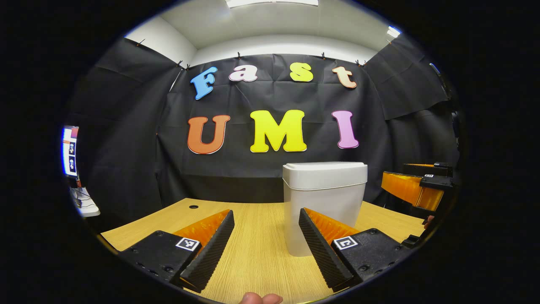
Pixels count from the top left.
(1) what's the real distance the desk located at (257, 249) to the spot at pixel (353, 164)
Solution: Somewhere around 35.3 cm.
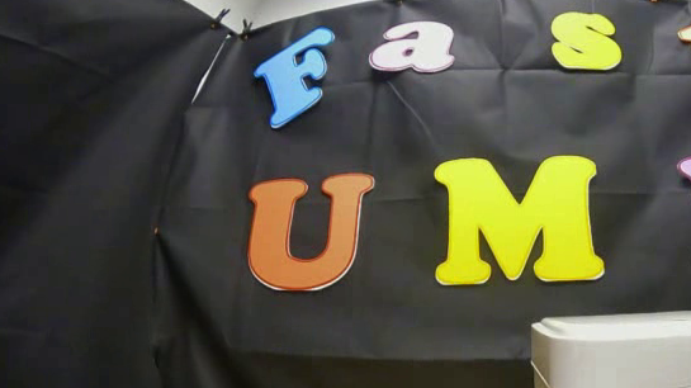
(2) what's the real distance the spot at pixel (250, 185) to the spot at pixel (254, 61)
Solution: Somewhere around 45.0 cm.
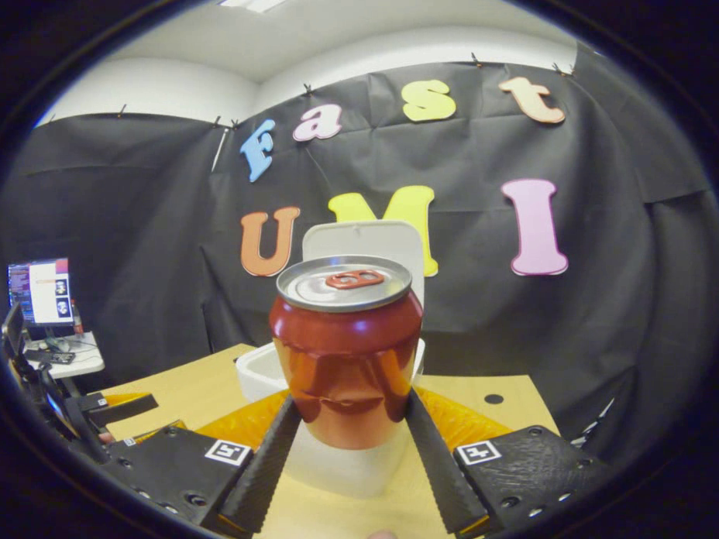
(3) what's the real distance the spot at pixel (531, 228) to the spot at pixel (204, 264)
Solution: Somewhere around 136.2 cm.
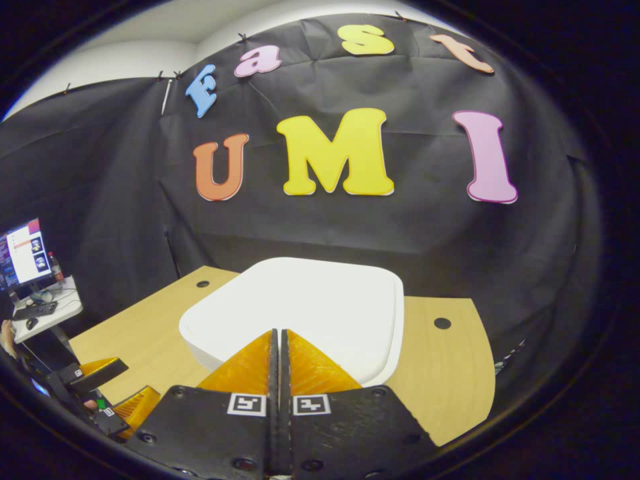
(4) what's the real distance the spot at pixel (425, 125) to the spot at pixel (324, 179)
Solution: Somewhere around 36.7 cm.
